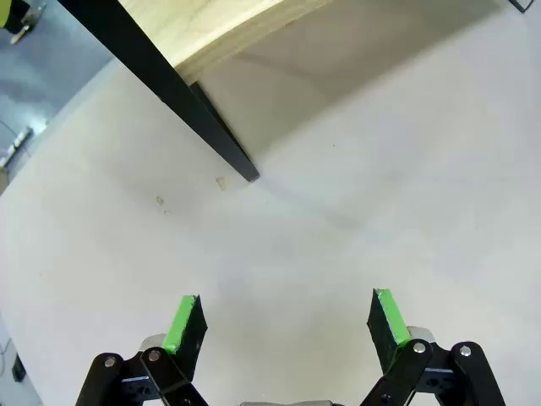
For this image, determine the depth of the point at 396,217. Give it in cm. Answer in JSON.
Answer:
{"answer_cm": 23.1}
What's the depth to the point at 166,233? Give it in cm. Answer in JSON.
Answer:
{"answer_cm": 25.6}
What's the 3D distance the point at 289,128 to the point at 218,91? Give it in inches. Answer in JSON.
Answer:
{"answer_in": 3.1}
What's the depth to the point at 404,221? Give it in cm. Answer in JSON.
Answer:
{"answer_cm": 22.9}
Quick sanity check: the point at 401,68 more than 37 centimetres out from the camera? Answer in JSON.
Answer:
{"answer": false}
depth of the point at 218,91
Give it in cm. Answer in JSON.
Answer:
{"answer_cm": 27.0}
